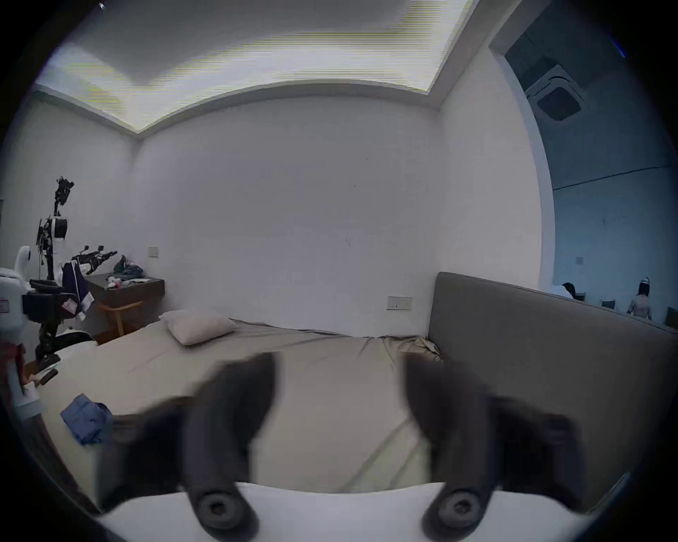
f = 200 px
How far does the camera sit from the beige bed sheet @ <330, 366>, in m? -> around 0.94 metres
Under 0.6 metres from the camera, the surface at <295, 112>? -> nope
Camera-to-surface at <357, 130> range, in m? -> around 1.24 metres
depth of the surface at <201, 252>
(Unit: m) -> around 1.36 metres
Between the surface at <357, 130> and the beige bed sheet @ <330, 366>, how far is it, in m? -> around 1.55 metres
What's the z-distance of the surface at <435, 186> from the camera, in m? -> around 1.26 metres
